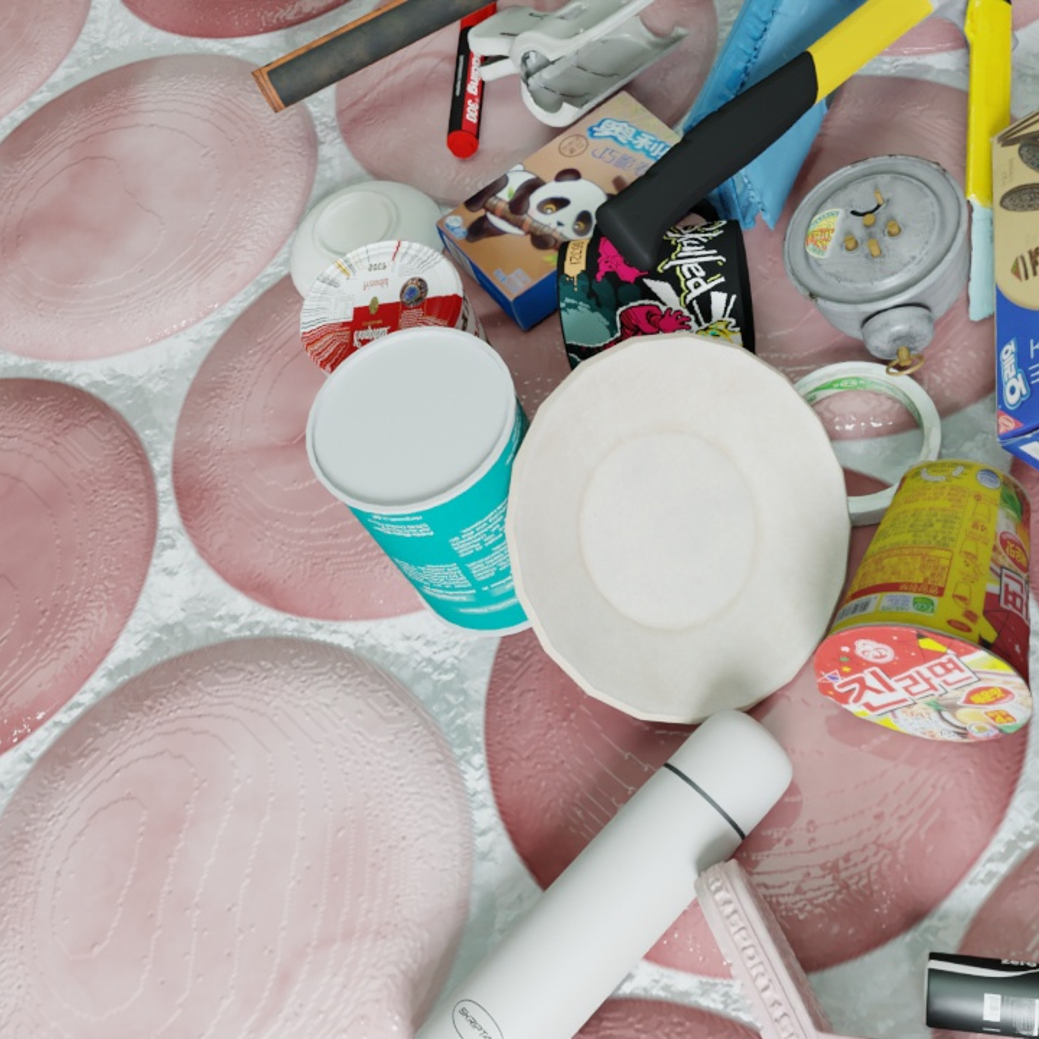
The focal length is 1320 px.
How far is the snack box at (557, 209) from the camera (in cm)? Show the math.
Edge pixels: (651, 112), (479, 286)
Physical size: about 15.0 cm
Apparent size = sqrt((651 - 479)^2 + (286 - 112)^2) = 245 px
Depth = focal length * physical size / apparent size = 1320 * 15.0 / 245 = 80.8 cm
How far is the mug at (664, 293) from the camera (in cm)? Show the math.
Edge pixels: (557, 294), (749, 276)
Physical size: about 10.9 cm
Apparent size = sqrt((749 - 557)^2 + (294 - 276)^2) = 193 px
Depth = focal length * physical size / apparent size = 1320 * 10.9 / 193 = 74.5 cm
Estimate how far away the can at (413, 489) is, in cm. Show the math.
Edge pixels: (446, 327), (446, 622)
Physical size: about 14.9 cm
Apparent size = 622 - 327 = 295 px
Depth = focal length * physical size / apparent size = 1320 * 14.9 / 295 = 66.7 cm
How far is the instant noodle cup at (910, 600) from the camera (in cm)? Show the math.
Edge pixels: (926, 462), (927, 739)
Physical size: about 13.2 cm
Apparent size = sqrt((927 - 926)^2 + (739 - 462)^2) = 277 px
Depth = focal length * physical size / apparent size = 1320 * 13.2 / 277 = 62.9 cm
